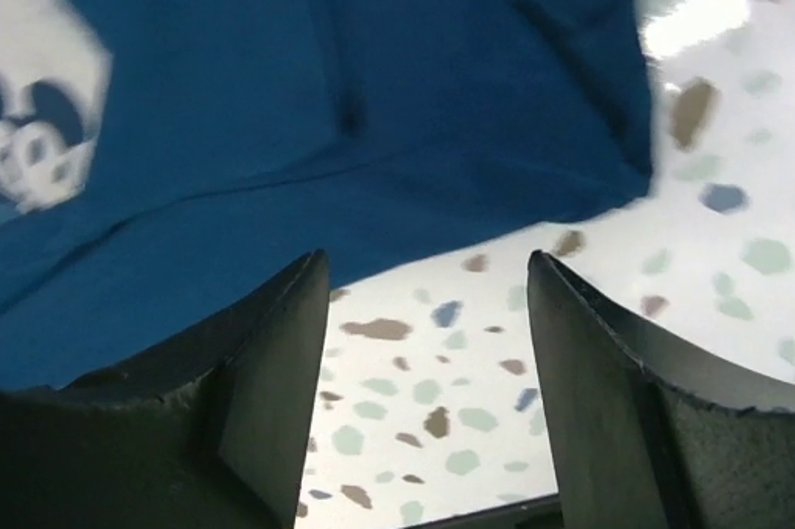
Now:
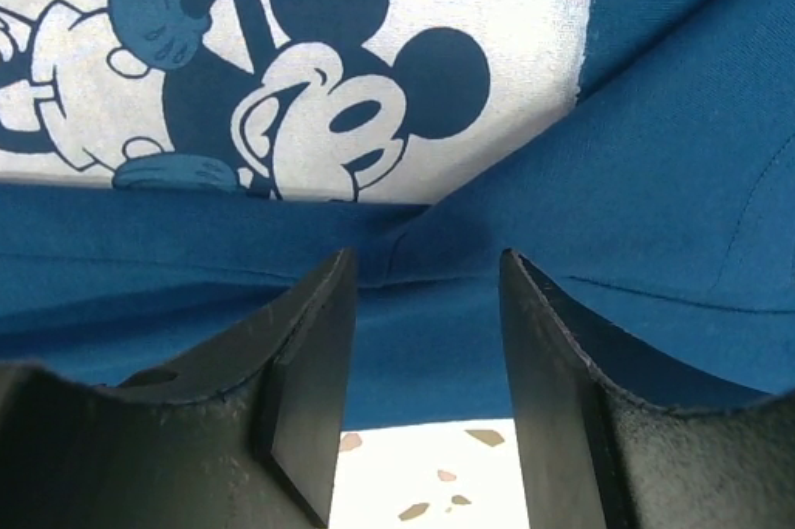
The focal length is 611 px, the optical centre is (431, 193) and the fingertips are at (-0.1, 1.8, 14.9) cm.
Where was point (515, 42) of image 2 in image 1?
[71, 64]
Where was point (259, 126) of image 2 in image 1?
[4, 180]
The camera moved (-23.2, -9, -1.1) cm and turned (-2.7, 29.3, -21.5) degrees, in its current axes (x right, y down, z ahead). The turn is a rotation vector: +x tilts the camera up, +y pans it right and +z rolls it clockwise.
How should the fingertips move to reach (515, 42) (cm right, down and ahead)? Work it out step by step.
Match in image 1: (71, 64)
Lens distortion: small
With the camera's turn undone = (71, 64) rotated by (2.7, -29.3, 21.5) degrees = (-457, -353)
Shift in x = -457 - 515 = -972 px
Pixels from centre = -457 - 431 = -888 px
Depth = (focal length * move right - pixels from centre * move ahead) / shift = (611 * (-23.2) - (-888) * (-1.1)) / (-972) = (-14175.2 - 976.8) / (-972) = -15152 / (-972) = 15.6 cm
Right of the camera = (x - centre x) * depth / focal length = (515 - 431) * 15.6 / 611 = 2.1 cm
Down from the camera = (y - centre y) * depth / focal length = (42 - 193) * 15.6 / 611 = -3.9 cm
Offset = (right, down, depth) - fingertips = (2.1, -3.9, 15.6) - (-0.1, 1.8, 14.9) = (2.2, -5.7, 0.7) cm
Between the fingers? no
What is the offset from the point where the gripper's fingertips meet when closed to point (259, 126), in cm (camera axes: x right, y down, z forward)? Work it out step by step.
Match in image 1: (4, 180)
Lens distortion: small
With the camera's turn undone = (4, 180) rotated by (2.7, -29.3, 21.5) degrees = (-741, -257)
Shift in x = -741 - 259 = -1000 px
Pixels from centre = -741 - 431 = -1172 px
Depth = (focal length * move right - pixels from centre * move ahead) / shift = (611 * (-23.2) - (-1172) * (-1.1)) / (-1000) = (-14175.2 - 1289.2) / (-1000) = -15464.4 / (-1000) = 15.5 cm
Right of the camera = (x - centre x) * depth / focal length = (259 - 431) * 15.5 / 611 = -4.4 cm
Down from the camera = (y - centre y) * depth / focal length = (126 - 193) * 15.5 / 611 = -1.7 cm
Offset = (right, down, depth) - fingertips = (-4.4, -1.7, 15.5) - (-0.1, 1.8, 14.9) = (-4.3, -3.5, 0.6) cm
Between the fingers? no
